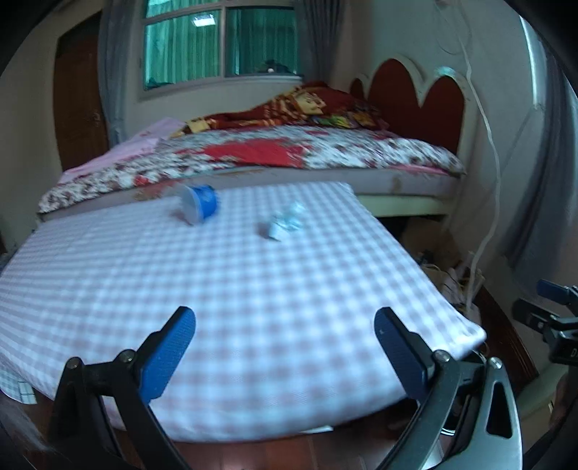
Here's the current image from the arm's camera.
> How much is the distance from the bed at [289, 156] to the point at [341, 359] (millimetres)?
580 millimetres or so.
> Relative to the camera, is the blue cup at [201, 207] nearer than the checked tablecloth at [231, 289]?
nope
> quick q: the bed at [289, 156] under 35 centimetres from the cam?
nope
